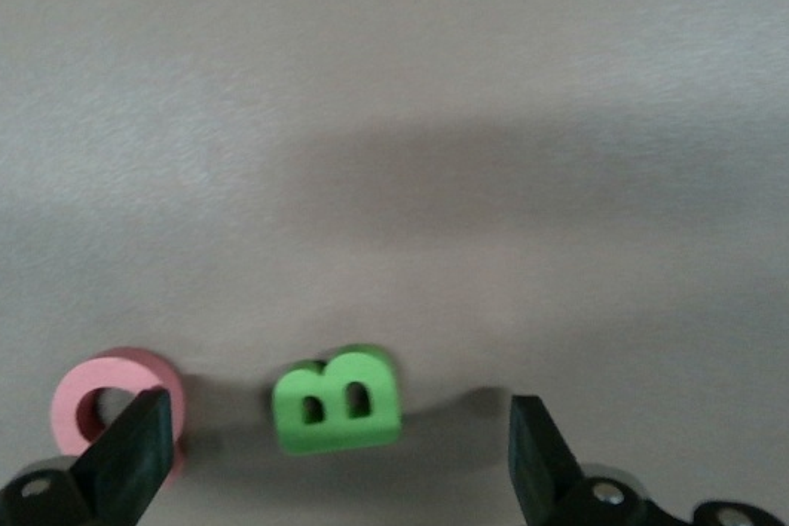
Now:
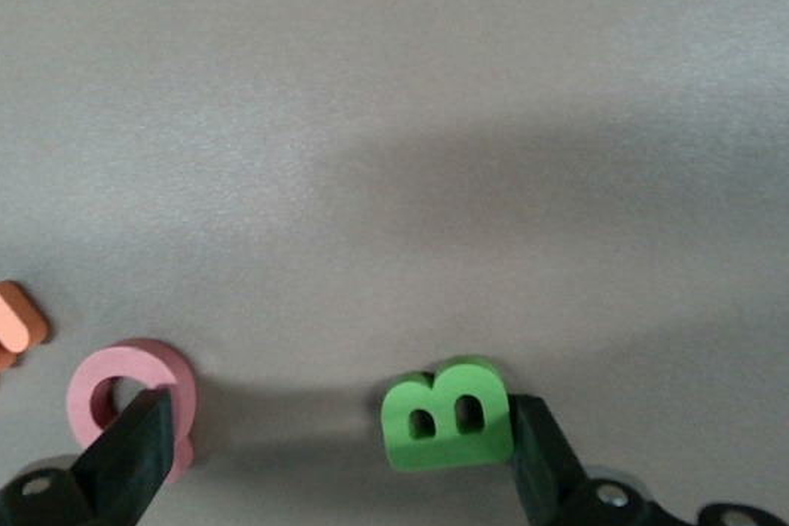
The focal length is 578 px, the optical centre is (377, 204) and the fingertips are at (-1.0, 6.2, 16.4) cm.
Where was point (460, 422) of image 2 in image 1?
[349, 407]
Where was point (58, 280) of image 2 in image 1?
out of view
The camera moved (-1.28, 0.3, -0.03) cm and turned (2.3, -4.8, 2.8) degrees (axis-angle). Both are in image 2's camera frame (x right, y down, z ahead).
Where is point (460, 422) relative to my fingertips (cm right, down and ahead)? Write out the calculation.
Same point in image 1: (349, 407)
Lens distortion: small
Corrected for the turn = (349, 407) rotated by (-2.3, 4.8, -2.8) degrees = (408, 433)
Shift in x = 408 - 460 = -52 px
Pixels from centre = 408 - 377 = 31 px
Depth = (focal length · move right - pixels from centre · move ahead) / shift = (578 · (-1.28) - 31 · (-0.03)) / (-52) = (-739.84 - (-0.93)) / (-52) = -738.91 / (-52) = 14.2 cm
Right of the camera = (x - centre x) · depth / focal length = (460 - 377) · 14.2 / 578 = 2.0 cm
Down from the camera = (y - centre y) · depth / focal length = (422 - 204) · 14.2 / 578 = 5.4 cm
From the fingertips = (right, down, depth) - fingertips = (2.0, 5.4, 14.2) - (-1.0, 6.2, 16.4) = (3.0, -0.8, -2.2) cm
Would the fingertips close on that exact spot? maybe
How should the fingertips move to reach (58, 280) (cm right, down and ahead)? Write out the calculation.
Same point in image 1: out of view, so can't triangulate
Depth by eye ≈ 15.6 cm
Right of the camera = (x - centre x) · depth / focal length = (58 - 377) · 15.6 / 578 = -8.6 cm
Down from the camera = (y - centre y) · depth / focal length = (280 - 204) · 15.6 / 578 = 2.1 cm
From the fingertips = (right, down, depth) - fingertips = (-8.6, 2.1, 15.6) - (-1.0, 6.2, 16.4) = (-7.6, -4.1, -0.8) cm
Would the fingertips close on that exact spot? no
